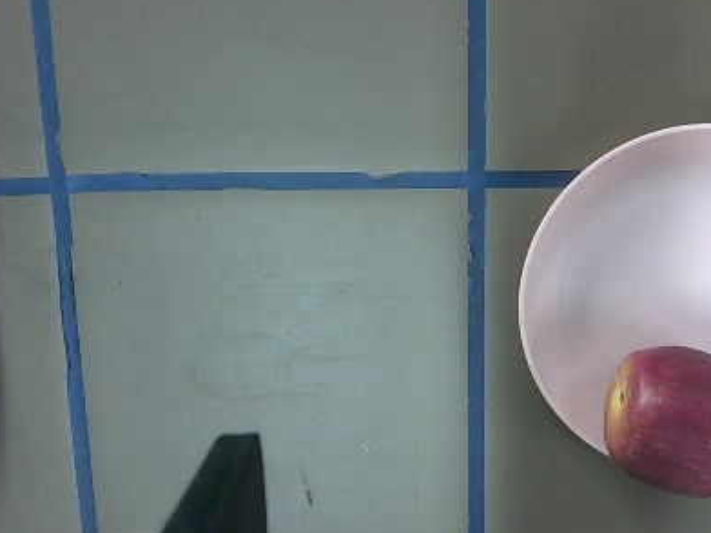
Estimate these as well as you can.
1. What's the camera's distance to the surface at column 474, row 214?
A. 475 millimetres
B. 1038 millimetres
A.
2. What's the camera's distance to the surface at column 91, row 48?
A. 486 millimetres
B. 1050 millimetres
A.
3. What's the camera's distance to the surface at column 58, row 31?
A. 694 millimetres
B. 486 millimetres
B.
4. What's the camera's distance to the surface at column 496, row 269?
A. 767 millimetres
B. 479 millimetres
B.
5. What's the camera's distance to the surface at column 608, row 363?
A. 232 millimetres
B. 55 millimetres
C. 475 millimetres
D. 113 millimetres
C.
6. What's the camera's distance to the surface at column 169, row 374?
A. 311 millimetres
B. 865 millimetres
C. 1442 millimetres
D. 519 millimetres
D.
